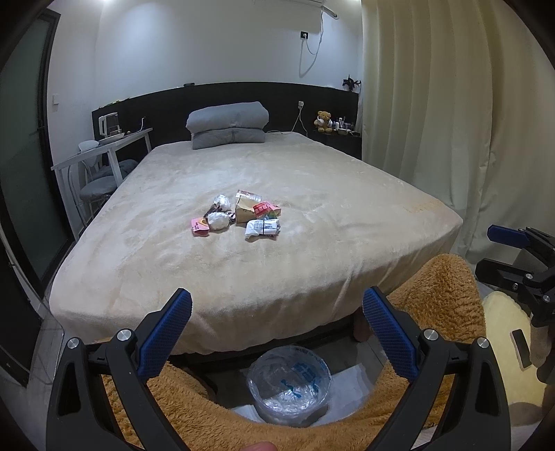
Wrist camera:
Operator: At which pixel can you see the lined bin, and how far away, in m? Write "None" for anything that's not in the picture.
Robot: (289,385), 0.602 meters
